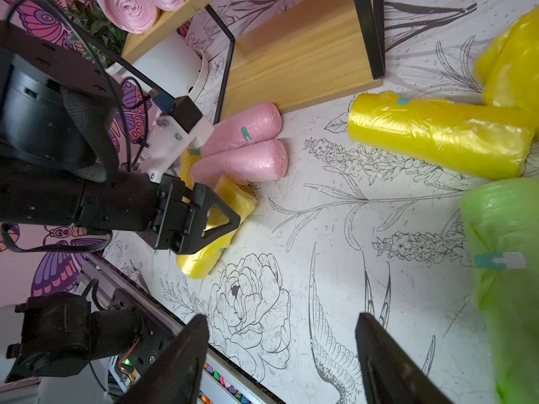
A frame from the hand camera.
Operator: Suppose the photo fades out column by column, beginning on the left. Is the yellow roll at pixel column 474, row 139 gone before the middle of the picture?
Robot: No.
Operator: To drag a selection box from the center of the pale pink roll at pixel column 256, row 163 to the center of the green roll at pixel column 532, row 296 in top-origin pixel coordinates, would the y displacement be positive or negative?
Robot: Positive.
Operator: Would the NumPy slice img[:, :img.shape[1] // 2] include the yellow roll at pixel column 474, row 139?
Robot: No.
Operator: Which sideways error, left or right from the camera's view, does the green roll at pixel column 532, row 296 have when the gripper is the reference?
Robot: Right.
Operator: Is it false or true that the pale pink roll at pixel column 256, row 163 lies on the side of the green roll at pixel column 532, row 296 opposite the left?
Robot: False.
